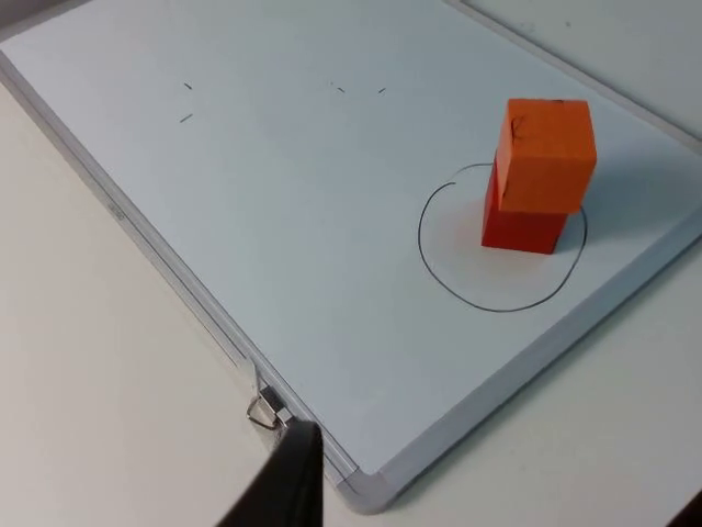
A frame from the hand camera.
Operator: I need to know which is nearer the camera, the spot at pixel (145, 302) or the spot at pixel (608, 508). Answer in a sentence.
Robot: Checking the spot at pixel (145, 302) against the spot at pixel (608, 508), the one with less depth is the spot at pixel (608, 508).
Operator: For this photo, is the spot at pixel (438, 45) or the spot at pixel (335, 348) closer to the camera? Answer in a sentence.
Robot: Of the two, the spot at pixel (438, 45) and the spot at pixel (335, 348), the one nearest the camera is the spot at pixel (335, 348).
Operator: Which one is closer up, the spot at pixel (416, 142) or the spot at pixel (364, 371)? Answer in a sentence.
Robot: Out of the spot at pixel (416, 142) and the spot at pixel (364, 371), closest to the camera is the spot at pixel (364, 371).
